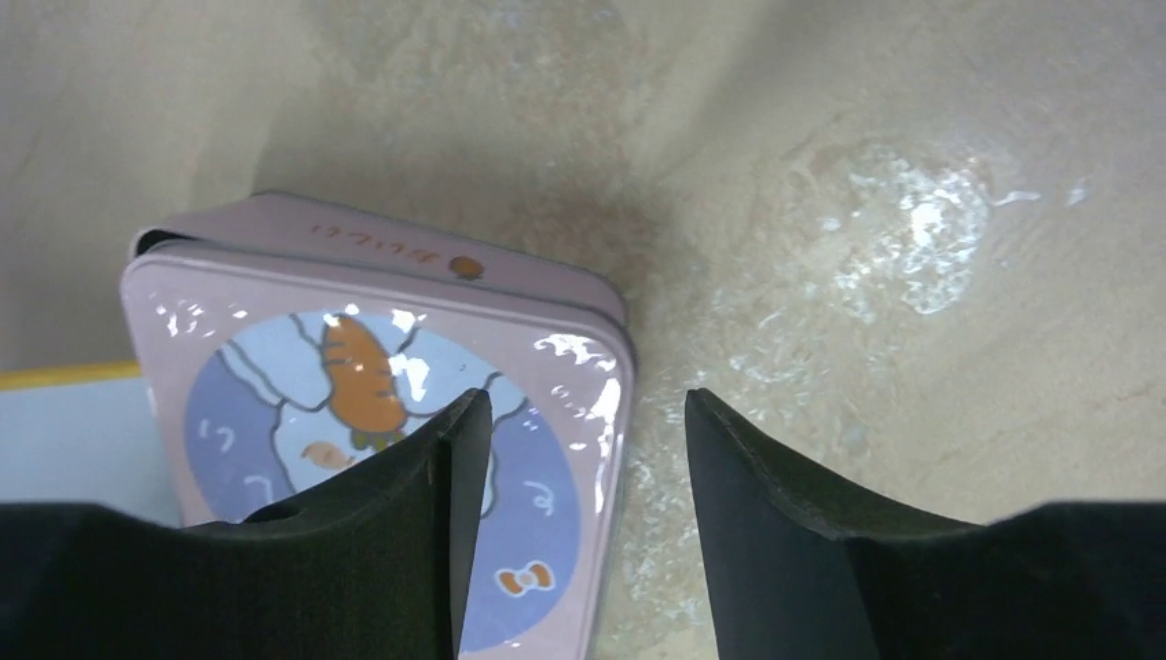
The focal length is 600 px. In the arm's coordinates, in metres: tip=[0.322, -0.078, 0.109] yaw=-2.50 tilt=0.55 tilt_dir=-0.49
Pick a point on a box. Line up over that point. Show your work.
Box: at (322, 316)
Going straight down, the gripper lands at: (626, 331)
Offset right in the image ≈ -0.102 m
Offset up in the image ≈ 0.001 m
Image right, in the arm's axes = (cos(yaw), sin(yaw)) = (cos(-2.50), sin(-2.50)) = (-0.801, -0.598)
Image up, in the arm's axes = (-sin(yaw), cos(yaw)) = (0.598, -0.801)
Move = offset right × image right + offset up × image up = -0.102 × (-0.801, -0.598) + 0.001 × (0.598, -0.801) = (0.082, 0.060) m
Goal = tip + move = (0.322, -0.078) + (0.082, 0.060) = (0.404, -0.018) m
Length of the move = √(0.082² + 0.060²) = 0.102 m
Already lined up (within 0.02 m)? 0.102 ≥ 0.02, so no
